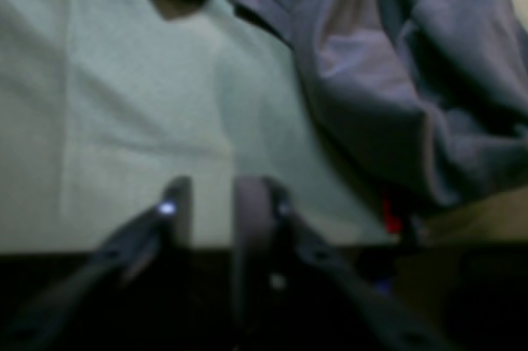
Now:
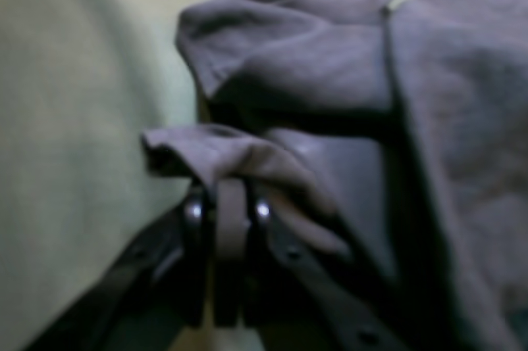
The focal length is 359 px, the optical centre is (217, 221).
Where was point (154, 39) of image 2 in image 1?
out of view
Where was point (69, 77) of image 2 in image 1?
out of view
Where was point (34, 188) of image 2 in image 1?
out of view
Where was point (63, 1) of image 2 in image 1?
out of view
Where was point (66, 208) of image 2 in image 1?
out of view
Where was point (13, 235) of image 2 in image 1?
out of view
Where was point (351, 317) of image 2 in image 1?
on the gripper
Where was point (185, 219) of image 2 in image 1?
on the gripper
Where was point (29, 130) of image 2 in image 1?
out of view
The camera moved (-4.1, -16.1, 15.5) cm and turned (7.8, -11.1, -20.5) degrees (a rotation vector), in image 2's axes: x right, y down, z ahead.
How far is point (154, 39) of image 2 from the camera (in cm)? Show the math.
Same point in image 1: out of view, so can't triangulate
Estimated depth ≈ 22.3 cm
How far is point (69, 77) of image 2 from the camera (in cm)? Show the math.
Same point in image 1: out of view, so can't triangulate
Estimated depth ≈ 21.4 cm
